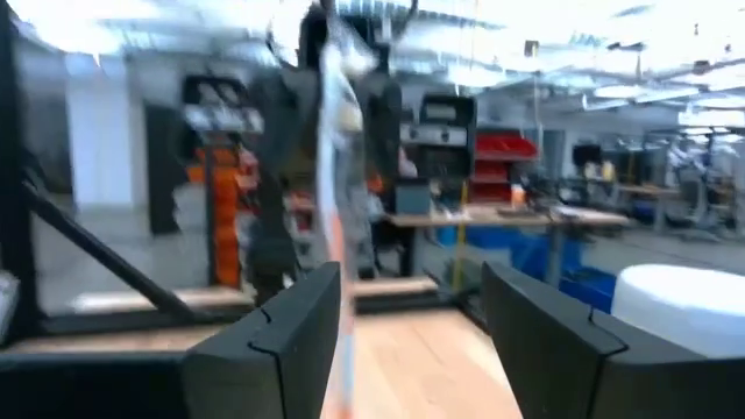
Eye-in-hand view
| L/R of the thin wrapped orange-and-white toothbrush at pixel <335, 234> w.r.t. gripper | Left |
